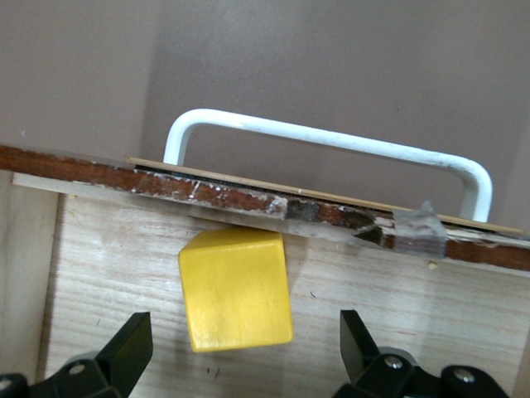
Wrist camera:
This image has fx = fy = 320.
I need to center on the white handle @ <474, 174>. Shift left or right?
Right
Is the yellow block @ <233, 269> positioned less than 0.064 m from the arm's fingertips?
Yes
